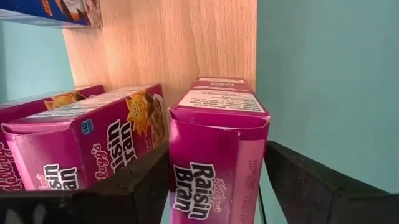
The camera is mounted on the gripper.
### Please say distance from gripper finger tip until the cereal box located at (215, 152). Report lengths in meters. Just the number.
0.028

